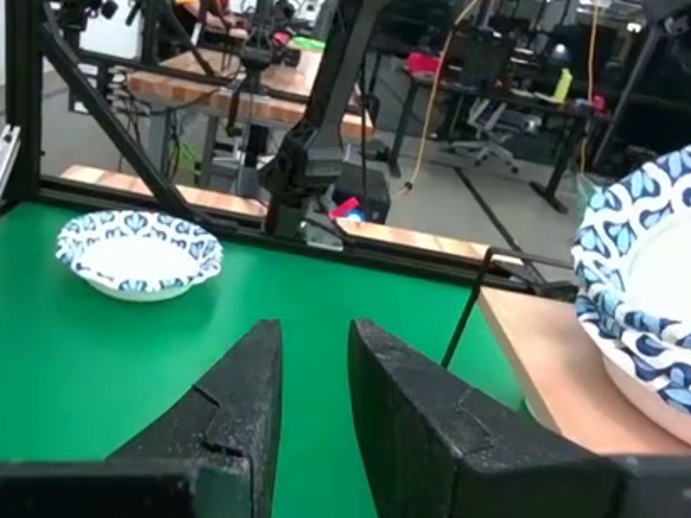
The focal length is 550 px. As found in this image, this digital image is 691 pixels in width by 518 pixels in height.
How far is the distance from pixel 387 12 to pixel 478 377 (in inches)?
16.92

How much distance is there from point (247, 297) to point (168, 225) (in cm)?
14.9

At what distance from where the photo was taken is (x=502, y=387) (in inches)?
25.34

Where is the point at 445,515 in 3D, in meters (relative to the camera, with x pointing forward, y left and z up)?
(0.067, -0.012, -0.031)

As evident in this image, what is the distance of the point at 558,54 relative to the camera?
3546 millimetres

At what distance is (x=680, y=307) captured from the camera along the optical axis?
415mm

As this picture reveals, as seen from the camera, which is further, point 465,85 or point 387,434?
point 465,85

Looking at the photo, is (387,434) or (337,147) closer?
(387,434)

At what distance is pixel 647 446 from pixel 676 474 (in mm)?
328

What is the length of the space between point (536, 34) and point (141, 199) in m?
3.281

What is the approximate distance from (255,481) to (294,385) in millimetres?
502

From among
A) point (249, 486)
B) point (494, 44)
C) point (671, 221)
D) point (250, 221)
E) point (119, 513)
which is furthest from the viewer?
point (494, 44)

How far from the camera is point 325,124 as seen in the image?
2.251ft

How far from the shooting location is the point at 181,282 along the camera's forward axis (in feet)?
1.990

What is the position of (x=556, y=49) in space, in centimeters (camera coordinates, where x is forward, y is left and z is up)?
(353.0, -127.4, 127.9)

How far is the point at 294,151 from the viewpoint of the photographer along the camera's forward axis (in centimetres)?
71.7

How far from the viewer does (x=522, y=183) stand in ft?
13.896

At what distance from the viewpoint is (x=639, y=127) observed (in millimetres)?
3717

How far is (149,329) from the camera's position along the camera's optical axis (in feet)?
1.885

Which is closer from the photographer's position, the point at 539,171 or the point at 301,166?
the point at 301,166

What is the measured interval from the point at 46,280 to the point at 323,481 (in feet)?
1.331

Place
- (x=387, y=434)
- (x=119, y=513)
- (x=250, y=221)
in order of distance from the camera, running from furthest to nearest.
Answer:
(x=250, y=221) → (x=387, y=434) → (x=119, y=513)

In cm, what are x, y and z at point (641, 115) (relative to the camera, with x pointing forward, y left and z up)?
(368.2, -183.4, 90.0)
